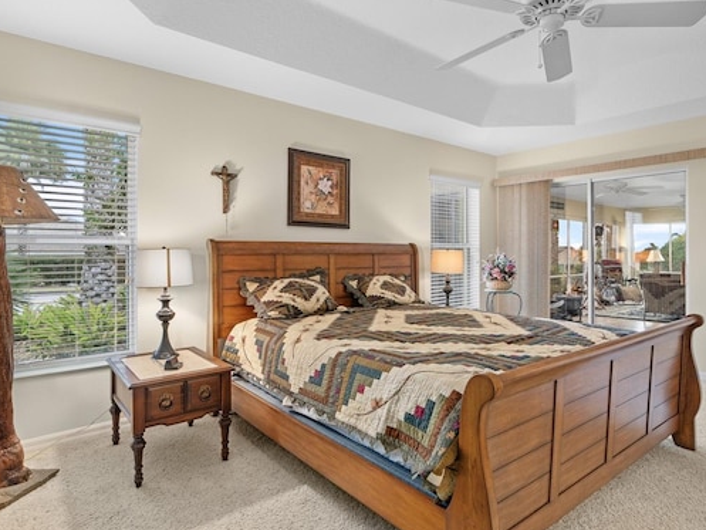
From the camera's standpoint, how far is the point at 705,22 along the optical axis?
304 cm

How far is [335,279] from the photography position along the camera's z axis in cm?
407

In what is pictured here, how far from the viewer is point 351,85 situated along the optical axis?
3493 mm

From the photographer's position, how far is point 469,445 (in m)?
1.57

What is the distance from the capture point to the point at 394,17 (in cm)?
296

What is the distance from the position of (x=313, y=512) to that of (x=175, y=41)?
2.82m

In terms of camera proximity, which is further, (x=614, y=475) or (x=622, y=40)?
(x=622, y=40)

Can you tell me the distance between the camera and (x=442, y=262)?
462cm

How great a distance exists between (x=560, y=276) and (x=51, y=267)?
5.17 meters

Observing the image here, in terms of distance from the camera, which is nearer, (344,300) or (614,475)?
(614,475)

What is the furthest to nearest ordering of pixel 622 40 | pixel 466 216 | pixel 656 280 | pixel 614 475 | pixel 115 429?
pixel 466 216
pixel 656 280
pixel 622 40
pixel 115 429
pixel 614 475

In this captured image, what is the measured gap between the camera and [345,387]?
2138 millimetres

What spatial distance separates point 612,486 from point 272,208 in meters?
2.97

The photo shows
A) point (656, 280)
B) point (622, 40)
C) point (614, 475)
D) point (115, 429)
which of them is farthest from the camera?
point (656, 280)

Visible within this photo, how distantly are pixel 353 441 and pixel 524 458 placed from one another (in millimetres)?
749

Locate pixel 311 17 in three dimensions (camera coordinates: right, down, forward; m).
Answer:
(-0.27, -1.63, 2.91)

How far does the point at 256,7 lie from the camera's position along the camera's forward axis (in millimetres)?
2715

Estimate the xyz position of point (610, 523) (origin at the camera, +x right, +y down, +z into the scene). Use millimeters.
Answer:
(1154, 1159, 2075)

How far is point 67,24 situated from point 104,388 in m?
2.28

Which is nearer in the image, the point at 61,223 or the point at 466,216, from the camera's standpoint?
the point at 61,223

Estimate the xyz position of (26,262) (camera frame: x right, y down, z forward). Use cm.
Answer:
(-202, -2, 277)

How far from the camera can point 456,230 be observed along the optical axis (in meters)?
5.56

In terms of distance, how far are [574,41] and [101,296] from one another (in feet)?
12.7
